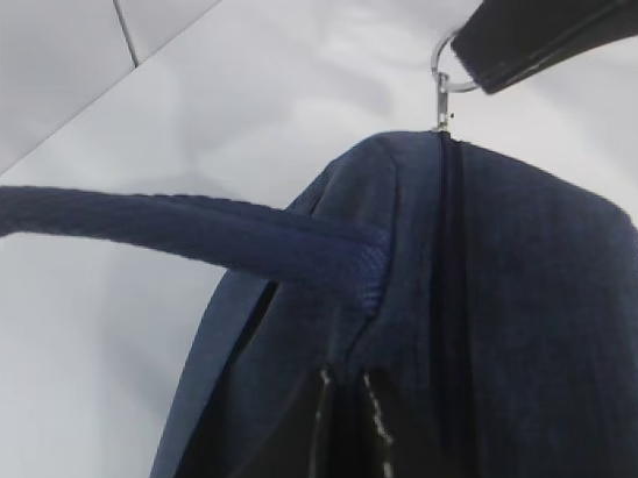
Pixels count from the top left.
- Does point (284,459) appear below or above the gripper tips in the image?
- Point (284,459) appears below the gripper tips in the image.
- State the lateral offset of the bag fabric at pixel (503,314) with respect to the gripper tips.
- Estimate: 36 millimeters right.
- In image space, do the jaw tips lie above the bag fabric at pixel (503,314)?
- No.
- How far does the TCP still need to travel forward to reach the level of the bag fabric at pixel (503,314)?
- About 17 millimeters, forward only.
